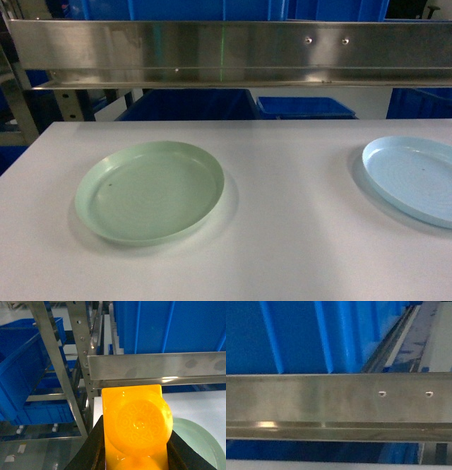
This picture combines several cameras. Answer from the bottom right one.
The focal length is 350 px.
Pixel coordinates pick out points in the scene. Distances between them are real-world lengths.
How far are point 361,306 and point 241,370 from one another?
171 millimetres

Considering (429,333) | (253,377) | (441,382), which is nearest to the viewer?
(441,382)

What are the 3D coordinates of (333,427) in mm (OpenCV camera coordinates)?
(-6, 54, 456)

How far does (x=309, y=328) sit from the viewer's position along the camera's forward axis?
41.2cm

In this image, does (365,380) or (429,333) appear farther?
(429,333)

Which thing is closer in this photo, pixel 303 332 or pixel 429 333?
pixel 303 332

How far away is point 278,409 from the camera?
0.47 m

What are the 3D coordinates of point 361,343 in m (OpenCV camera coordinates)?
(0.029, -0.053, 0.438)

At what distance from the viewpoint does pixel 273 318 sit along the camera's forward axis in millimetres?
422

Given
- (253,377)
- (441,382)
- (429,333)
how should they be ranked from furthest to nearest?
(429,333) → (253,377) → (441,382)

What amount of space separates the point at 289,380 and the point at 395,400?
132 millimetres

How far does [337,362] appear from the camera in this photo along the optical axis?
426 millimetres

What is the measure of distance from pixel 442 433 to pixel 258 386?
236mm

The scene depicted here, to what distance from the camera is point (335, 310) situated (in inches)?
15.66

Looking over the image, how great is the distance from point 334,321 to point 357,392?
0.09 m

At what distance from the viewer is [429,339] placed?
522 millimetres

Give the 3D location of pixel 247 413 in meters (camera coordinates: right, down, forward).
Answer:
(-0.118, 0.038, 0.484)

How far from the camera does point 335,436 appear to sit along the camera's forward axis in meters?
0.46

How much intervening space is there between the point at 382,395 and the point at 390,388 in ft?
0.05

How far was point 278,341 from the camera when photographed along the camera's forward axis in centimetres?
43.5

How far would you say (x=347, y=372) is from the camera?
1.401 ft

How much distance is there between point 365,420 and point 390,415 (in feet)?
0.11
